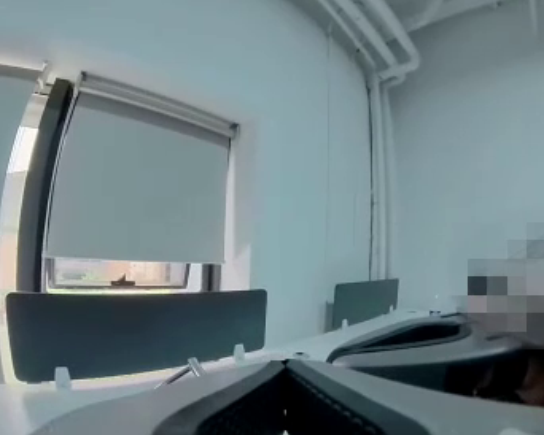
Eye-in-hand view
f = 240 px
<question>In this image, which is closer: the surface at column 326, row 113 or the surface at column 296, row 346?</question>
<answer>the surface at column 296, row 346</answer>
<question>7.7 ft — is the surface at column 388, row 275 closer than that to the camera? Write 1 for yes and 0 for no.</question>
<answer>1</answer>
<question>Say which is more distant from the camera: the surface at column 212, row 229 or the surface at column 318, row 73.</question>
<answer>the surface at column 318, row 73</answer>
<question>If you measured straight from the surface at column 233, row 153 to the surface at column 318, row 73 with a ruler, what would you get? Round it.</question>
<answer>~3 ft</answer>
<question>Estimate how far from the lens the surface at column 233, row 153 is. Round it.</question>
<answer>~4 ft</answer>
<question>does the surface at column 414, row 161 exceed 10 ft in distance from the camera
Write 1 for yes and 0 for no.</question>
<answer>0</answer>
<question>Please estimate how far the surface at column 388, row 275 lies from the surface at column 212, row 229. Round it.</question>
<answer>~4 ft</answer>
